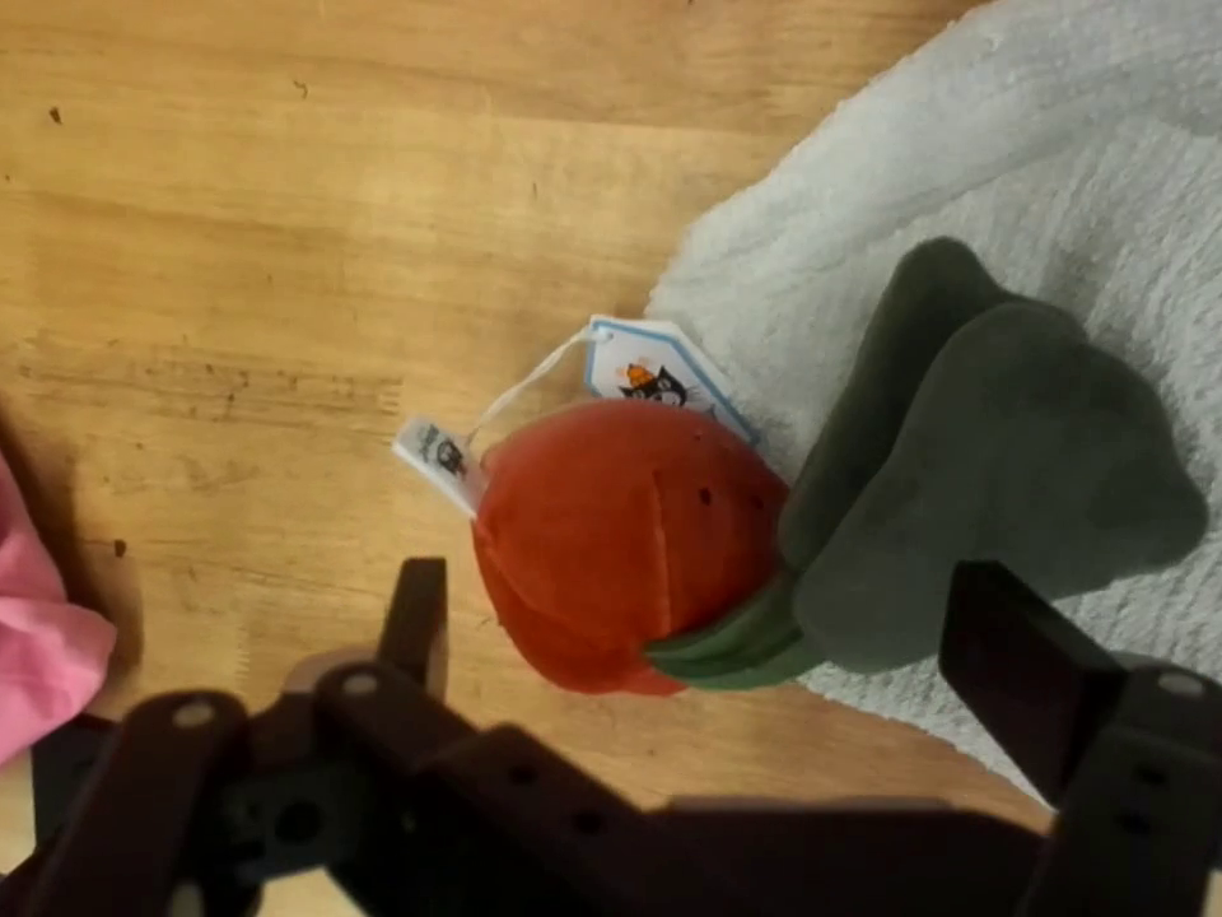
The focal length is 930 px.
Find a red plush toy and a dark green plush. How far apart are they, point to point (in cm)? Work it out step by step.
Red plush toy: pixel (621, 534), depth ≈ 19.3 cm
Dark green plush: pixel (1040, 470), depth ≈ 18.1 cm
Difference in the image plane ≈ 8.1 cm
Depth difference = 19.3 − 18.1 = 1.2 cm
Total distance = √(difference in the image plane² + depth difference²) = √(8.1² + 1.2²) = 8.2 cm
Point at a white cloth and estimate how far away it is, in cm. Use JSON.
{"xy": [1221, 255], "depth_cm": 20.1}
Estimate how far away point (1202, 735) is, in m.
0.105
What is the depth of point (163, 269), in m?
0.299
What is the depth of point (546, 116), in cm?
26.0
